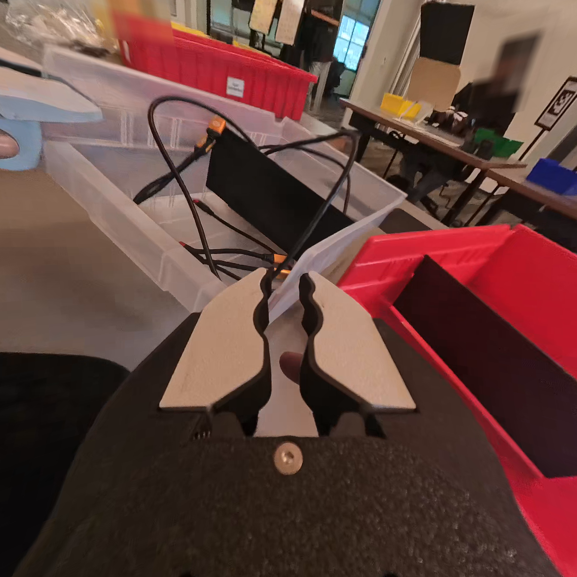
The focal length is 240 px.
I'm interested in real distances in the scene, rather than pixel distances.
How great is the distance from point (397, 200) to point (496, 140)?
1.900 metres

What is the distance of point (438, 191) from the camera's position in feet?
10.221

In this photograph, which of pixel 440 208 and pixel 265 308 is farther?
pixel 440 208

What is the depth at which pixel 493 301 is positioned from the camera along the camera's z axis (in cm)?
35.4

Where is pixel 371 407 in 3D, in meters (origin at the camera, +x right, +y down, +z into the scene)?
(0.022, 0.031, 0.063)

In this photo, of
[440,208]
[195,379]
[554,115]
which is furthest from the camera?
[440,208]

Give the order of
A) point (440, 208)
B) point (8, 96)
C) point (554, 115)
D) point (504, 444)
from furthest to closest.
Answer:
1. point (440, 208)
2. point (554, 115)
3. point (504, 444)
4. point (8, 96)

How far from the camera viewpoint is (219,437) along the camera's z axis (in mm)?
56

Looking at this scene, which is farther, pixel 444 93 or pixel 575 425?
pixel 444 93

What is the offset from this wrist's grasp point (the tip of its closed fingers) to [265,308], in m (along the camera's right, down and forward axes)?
(-0.009, 0.017, -0.041)

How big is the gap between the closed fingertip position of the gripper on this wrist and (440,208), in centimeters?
336.7

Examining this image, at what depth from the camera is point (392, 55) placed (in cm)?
402.2

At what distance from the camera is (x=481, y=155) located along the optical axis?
136.5 cm

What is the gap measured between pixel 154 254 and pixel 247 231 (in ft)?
0.525

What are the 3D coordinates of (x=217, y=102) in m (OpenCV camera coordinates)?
(-0.073, -0.191, 0.249)

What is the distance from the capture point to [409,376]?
0.071 m

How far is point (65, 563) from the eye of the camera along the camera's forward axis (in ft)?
0.123

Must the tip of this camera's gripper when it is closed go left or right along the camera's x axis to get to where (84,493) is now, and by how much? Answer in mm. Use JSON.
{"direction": "left", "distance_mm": 40}

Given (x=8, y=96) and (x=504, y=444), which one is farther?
(x=504, y=444)

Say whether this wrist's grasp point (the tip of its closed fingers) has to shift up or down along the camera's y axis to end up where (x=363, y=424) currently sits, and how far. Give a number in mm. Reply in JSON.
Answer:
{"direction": "down", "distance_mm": 41}

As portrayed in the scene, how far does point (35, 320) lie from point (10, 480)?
0.120 meters

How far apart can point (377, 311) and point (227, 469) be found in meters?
0.260

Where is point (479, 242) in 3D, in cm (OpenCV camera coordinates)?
(23.2, -5.5, 29.4)

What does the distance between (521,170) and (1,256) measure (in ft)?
7.382

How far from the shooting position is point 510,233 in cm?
32.1

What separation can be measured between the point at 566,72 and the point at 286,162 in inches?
182.02

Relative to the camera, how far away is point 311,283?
0.114 metres
